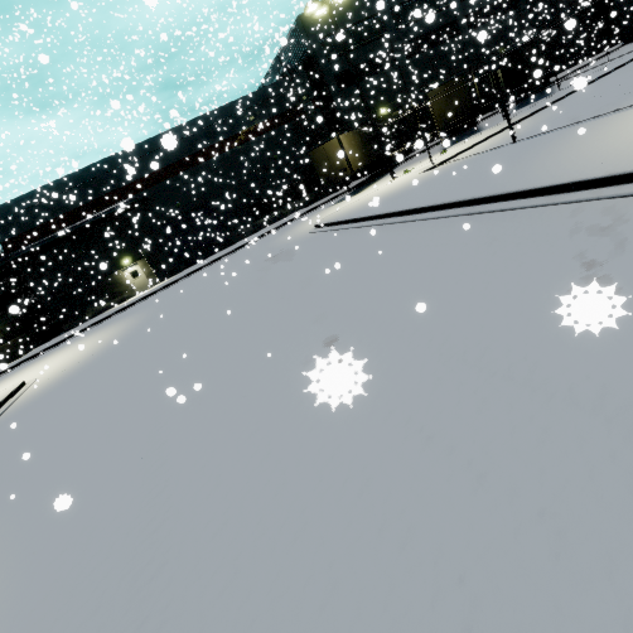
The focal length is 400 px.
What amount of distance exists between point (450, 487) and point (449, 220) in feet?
28.0

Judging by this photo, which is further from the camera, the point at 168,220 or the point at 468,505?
the point at 168,220

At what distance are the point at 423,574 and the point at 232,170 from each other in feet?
127

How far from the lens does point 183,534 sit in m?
3.82

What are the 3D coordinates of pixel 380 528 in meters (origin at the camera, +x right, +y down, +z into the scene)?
(0.46, 1.56, 2.93)

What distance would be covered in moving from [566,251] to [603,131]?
268 inches

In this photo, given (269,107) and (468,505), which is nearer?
(468,505)

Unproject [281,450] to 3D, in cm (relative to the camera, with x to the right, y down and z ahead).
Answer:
(-39, 147, 438)

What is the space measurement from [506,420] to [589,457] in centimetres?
68

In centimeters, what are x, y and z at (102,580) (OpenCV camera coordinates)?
(-204, 252, 374)

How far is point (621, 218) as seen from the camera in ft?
19.3

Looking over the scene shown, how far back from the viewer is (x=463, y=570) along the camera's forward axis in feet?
7.92

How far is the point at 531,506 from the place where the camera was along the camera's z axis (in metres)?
2.59

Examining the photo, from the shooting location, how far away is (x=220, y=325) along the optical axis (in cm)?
1119

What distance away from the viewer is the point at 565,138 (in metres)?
11.7

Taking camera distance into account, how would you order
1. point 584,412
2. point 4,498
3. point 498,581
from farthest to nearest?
point 4,498, point 584,412, point 498,581

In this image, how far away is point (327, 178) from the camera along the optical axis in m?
28.9

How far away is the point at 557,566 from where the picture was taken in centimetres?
221

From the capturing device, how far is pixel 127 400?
8718 mm

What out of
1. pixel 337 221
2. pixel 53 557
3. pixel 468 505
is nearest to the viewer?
pixel 468 505

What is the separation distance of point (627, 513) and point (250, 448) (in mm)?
3522

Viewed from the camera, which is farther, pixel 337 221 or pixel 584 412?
pixel 337 221

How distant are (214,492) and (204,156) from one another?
36.8m
